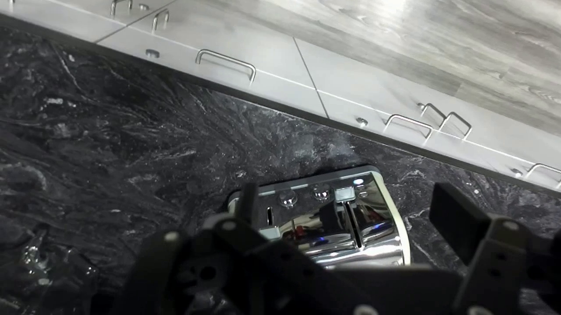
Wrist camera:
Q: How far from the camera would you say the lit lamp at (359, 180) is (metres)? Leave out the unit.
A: 0.544
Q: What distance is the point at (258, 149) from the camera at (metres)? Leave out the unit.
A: 0.533
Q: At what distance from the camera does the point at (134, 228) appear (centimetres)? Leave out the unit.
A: 61.1
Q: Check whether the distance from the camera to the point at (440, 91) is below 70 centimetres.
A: Nope.
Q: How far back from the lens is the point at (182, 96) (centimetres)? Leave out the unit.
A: 47.7
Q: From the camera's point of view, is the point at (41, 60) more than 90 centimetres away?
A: Nope.
